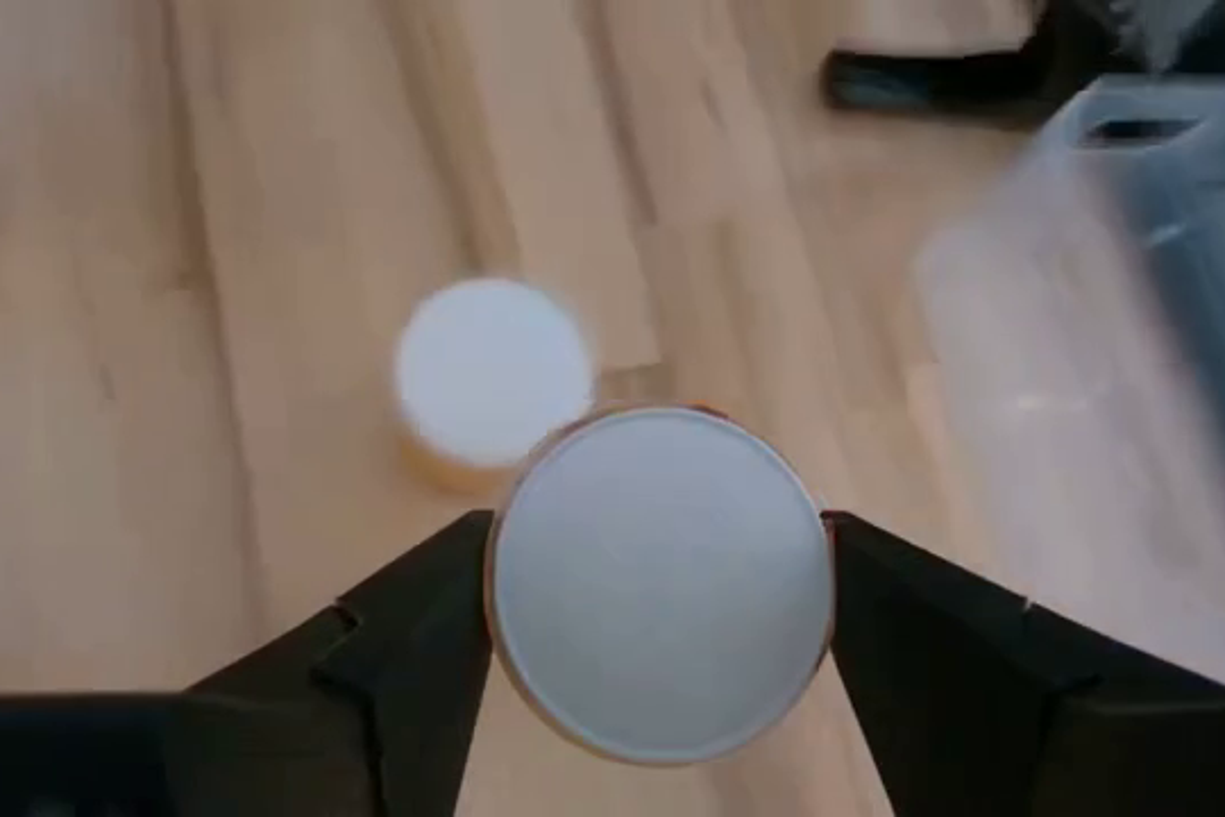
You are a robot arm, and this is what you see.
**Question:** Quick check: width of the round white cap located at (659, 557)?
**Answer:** 4.5 cm

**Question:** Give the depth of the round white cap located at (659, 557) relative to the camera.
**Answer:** 9.5 cm

